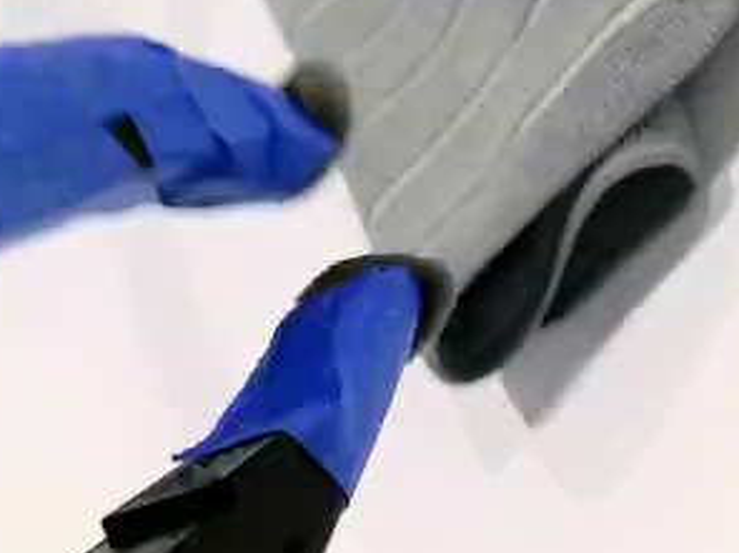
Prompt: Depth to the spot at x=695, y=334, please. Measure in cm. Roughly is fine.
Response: 22 centimeters, roughly.

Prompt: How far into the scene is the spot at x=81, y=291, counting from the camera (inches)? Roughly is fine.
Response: Close to 19 inches.

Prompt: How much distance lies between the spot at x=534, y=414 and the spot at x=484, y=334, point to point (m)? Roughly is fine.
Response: That's roughly 0.04 meters.

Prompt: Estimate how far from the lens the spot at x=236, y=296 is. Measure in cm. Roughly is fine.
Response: The depth is 38 centimeters.

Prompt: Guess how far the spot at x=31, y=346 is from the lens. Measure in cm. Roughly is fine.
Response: It's about 51 centimeters away.

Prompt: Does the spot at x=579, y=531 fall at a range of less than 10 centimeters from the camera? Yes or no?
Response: No

